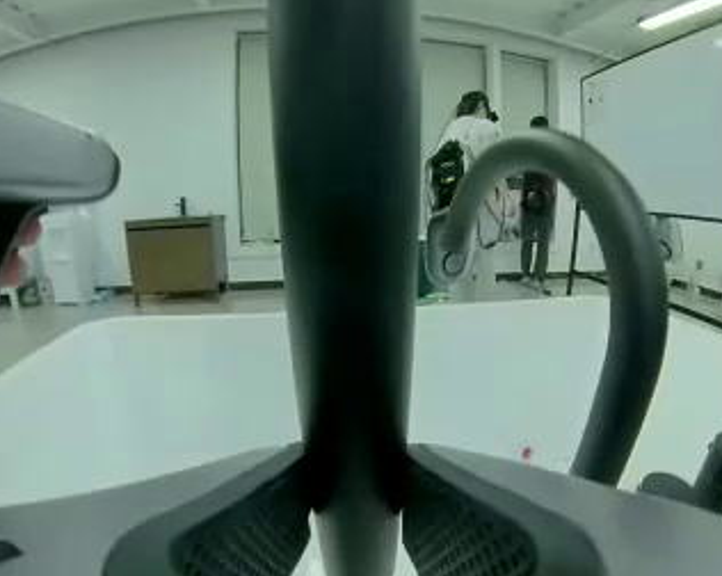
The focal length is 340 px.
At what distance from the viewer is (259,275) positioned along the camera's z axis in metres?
4.871

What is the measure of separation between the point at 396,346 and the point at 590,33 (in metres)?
6.476

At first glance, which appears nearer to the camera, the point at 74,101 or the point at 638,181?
the point at 638,181

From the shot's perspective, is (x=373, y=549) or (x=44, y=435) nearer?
(x=373, y=549)

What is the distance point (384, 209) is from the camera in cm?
7.8

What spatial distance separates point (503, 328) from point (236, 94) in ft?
15.376

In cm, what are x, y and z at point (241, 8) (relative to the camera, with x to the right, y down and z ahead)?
(-160.2, -375.7, 367.9)

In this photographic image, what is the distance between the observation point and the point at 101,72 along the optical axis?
3700 millimetres

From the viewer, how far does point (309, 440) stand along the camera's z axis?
10.1 cm

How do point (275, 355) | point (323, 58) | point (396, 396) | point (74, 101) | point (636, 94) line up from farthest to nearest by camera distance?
point (74, 101)
point (636, 94)
point (275, 355)
point (396, 396)
point (323, 58)

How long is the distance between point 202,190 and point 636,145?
4.983 meters

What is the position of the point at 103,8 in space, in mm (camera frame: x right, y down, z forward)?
(-3668, -3966, 3324)

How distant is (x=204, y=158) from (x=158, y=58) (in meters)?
1.646

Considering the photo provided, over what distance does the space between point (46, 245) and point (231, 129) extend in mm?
3187

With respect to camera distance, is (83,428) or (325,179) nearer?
(325,179)

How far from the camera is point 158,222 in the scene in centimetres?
388.2

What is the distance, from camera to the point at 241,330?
96.9 cm

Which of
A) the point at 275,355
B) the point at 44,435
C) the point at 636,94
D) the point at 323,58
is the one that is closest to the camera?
the point at 323,58

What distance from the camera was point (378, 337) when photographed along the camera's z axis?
0.291ft

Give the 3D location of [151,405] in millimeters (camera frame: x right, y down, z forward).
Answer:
(-611, 353, 900)

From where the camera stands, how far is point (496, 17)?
4.099 meters

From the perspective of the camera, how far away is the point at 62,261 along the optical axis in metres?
3.961

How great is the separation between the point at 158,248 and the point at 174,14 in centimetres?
326.7
